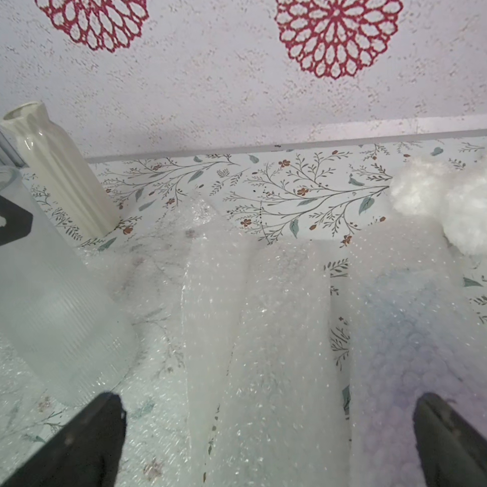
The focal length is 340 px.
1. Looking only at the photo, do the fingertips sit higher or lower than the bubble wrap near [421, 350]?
lower
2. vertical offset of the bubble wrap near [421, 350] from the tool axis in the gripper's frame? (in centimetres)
down: 7.2
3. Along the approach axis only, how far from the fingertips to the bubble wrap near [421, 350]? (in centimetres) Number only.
9.3
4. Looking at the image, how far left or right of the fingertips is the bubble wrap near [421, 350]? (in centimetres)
right: 9.4
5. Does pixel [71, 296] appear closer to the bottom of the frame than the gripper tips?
no
